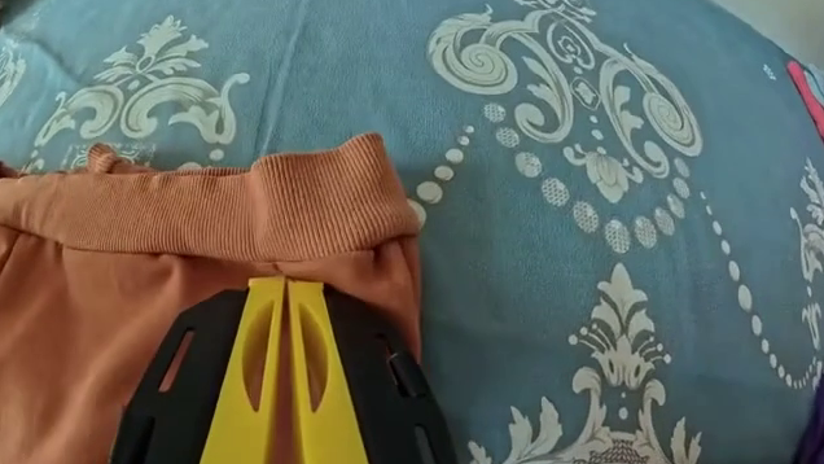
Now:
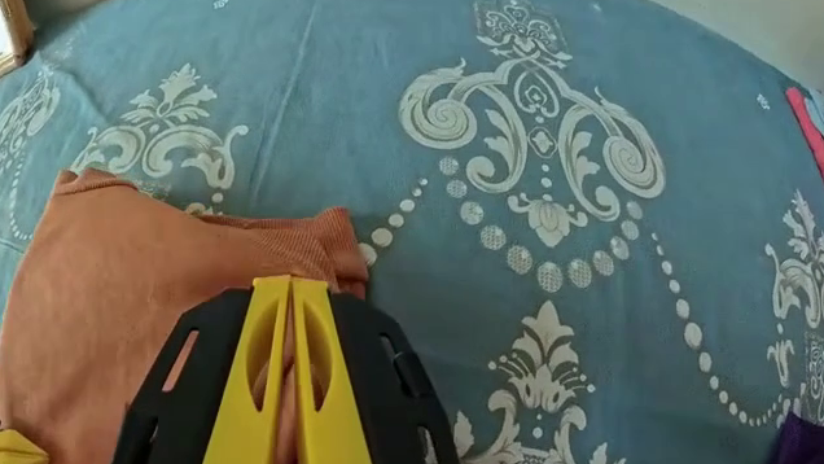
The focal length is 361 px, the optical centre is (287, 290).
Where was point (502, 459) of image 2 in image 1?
[592, 448]
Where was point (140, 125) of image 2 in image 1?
[117, 83]
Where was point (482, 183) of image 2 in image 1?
[534, 132]
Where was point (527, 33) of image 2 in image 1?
out of view
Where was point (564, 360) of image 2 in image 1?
[641, 329]
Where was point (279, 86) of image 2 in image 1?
[283, 31]
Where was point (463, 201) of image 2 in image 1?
[516, 151]
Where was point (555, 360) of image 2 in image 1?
[633, 330]
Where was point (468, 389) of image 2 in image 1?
[548, 368]
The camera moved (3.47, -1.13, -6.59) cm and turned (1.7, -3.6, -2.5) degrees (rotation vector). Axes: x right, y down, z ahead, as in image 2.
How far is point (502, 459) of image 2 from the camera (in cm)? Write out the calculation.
Match in image 1: (592, 448)
Lens distortion: too large to triangulate
Estimated depth ≈ 20.7 cm
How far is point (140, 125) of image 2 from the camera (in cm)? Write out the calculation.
Match in image 1: (117, 83)
Lens distortion: too large to triangulate
Estimated depth ≈ 42.3 cm
